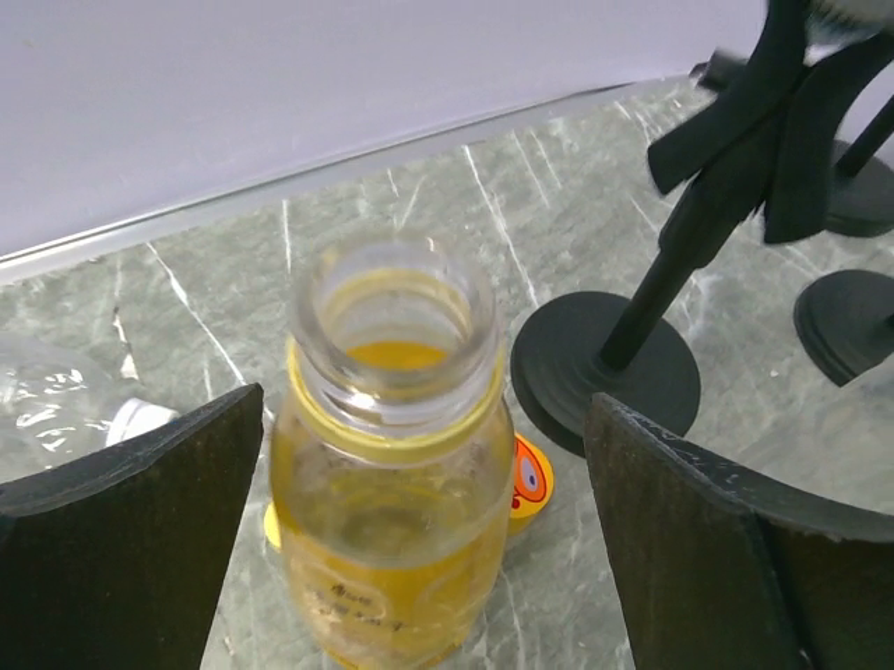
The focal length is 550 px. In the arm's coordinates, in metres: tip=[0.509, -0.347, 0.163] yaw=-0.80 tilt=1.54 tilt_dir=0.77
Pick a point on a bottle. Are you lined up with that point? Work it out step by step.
Bottle: pixel (368, 571)
Spot straight below the gripper: (404, 552)
Gap right in the picture ≈ -0.011 m
Gap up in the picture ≈ -0.051 m
Picture right, in the arm's axes = (cos(yaw), sin(yaw)) = (cos(-0.80), sin(-0.80)) = (0.697, -0.717)
Picture up, in the arm's axes = (-sin(yaw), cos(yaw)) = (0.717, 0.697)
Move = gap right × picture right + gap up × picture up = -0.011 × (0.697, -0.717) + (-0.051) × (0.717, 0.697) = (-0.044, -0.028) m
Goal = tip + move = (0.509, -0.347) + (-0.044, -0.028) = (0.465, -0.375) m
Length of the move = √((-0.044)² + (-0.028)²) = 0.052 m
Lined up (within 0.02 m)? 0.052 ≥ 0.02, so no
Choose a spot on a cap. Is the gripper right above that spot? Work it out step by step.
Cap: pixel (137, 418)
Spot straight below the gripper: (404, 552)
Gap right in the picture ≈ -0.127 m
Gap up in the picture ≈ 0.046 m
Picture right, in the arm's axes = (cos(yaw), sin(yaw)) = (cos(-0.80), sin(-0.80)) = (0.697, -0.717)
Picture up, in the arm's axes = (-sin(yaw), cos(yaw)) = (0.717, 0.697)
Move = gap right × picture right + gap up × picture up = -0.127 × (0.697, -0.717) + 0.046 × (0.717, 0.697) = (-0.056, 0.123) m
Goal = tip + move = (0.509, -0.347) + (-0.056, 0.123) = (0.453, -0.224) m
Length of the move = √((-0.056)² + 0.123²) = 0.135 m
Lined up (within 0.02 m)? 0.135 ≥ 0.02, so no
